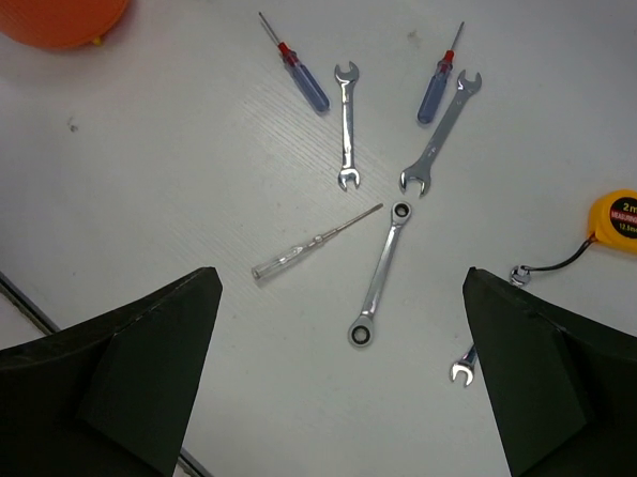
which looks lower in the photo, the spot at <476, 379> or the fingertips the spot at <476, 379>
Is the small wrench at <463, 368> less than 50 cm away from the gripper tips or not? yes
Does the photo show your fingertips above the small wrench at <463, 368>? yes
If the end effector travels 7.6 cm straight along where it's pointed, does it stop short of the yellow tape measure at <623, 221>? yes
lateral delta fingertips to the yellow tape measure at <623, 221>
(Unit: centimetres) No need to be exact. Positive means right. 26
